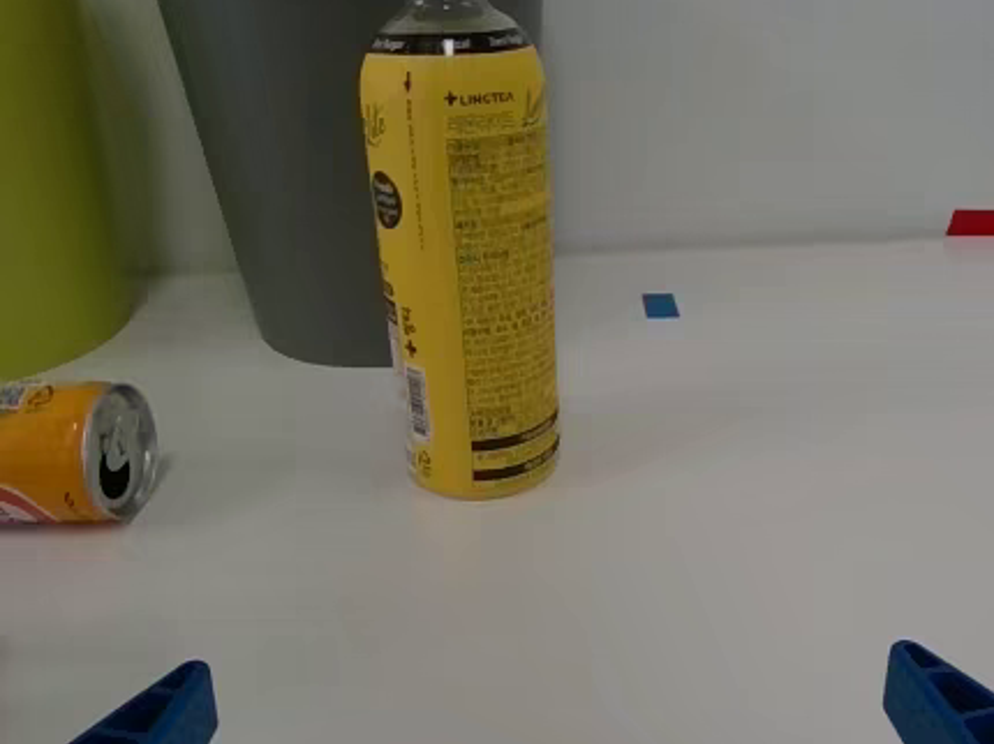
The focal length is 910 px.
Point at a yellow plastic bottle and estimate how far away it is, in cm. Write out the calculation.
Position in the image: (463, 218)
Endpoints: (374, 201), (548, 193)
Size in the image = √((548 - 374)² + (201 - 193)²) = 174 px
Physical size ≈ 6.0 cm
Depth = focal length · physical size / size in the image = 910 · 6.0 / 174 = 31.4 cm
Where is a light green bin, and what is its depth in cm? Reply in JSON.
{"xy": [49, 128], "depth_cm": 45.4}
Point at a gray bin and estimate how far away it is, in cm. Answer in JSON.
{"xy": [301, 65], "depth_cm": 38.8}
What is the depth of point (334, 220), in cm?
42.7
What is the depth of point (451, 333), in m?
0.321
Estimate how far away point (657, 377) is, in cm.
45.1
